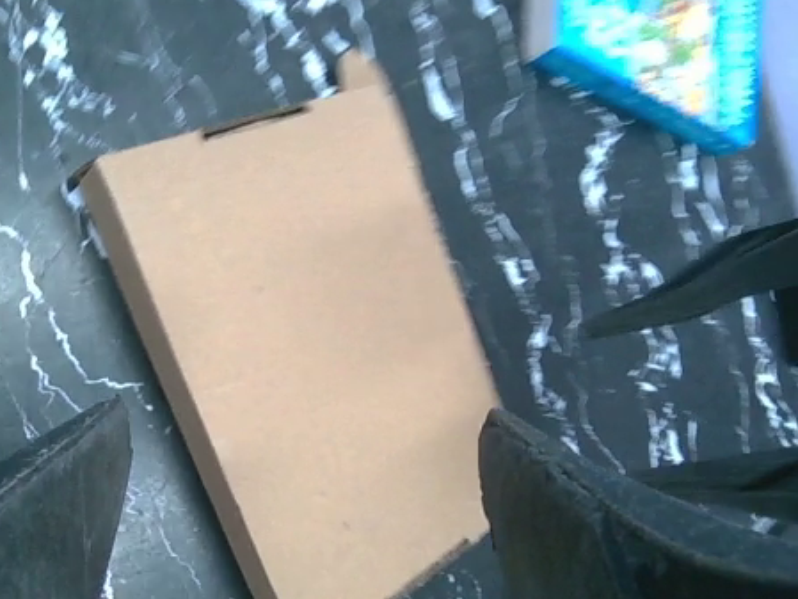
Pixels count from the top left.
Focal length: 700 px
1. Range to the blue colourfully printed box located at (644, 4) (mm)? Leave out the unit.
418
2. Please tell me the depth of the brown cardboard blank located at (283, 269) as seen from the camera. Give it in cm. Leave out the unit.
26.4
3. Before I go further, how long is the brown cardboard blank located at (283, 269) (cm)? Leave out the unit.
19.3
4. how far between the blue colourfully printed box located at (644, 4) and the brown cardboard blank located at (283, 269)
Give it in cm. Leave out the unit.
31.6
